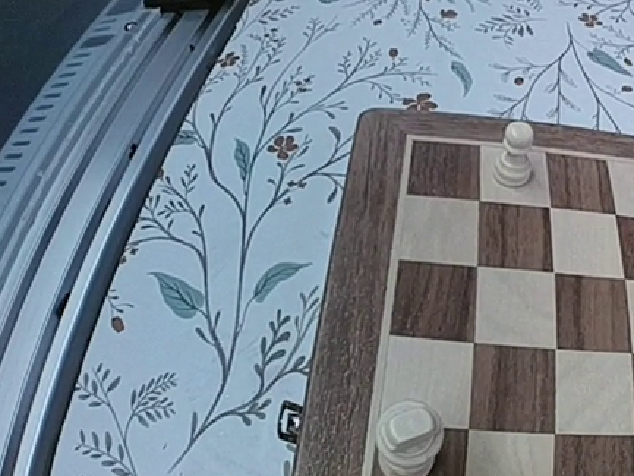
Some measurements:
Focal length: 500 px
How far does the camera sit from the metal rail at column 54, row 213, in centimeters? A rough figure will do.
26 centimeters
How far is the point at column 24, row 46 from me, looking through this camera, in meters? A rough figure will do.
0.37 meters
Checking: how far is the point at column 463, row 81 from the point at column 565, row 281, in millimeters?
147 millimeters
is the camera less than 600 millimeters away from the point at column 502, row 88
yes
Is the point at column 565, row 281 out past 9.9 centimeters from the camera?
yes
